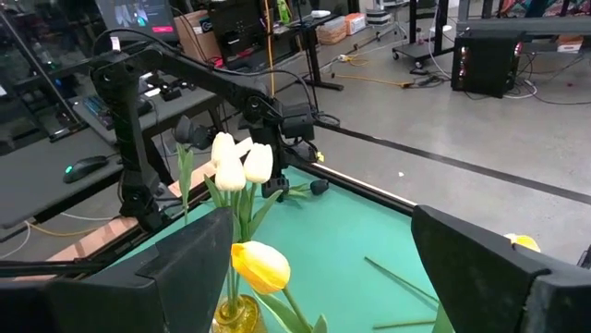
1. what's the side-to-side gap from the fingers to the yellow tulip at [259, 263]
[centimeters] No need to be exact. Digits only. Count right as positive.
-4
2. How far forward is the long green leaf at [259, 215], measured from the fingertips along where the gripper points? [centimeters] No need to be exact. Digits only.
23
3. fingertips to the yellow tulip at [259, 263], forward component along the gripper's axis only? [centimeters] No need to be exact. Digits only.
8
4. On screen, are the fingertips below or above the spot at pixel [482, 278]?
above
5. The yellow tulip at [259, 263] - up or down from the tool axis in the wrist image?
down
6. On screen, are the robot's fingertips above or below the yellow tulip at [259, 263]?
above
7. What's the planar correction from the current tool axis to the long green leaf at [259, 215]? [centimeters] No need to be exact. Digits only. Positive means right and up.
(-6, -13)
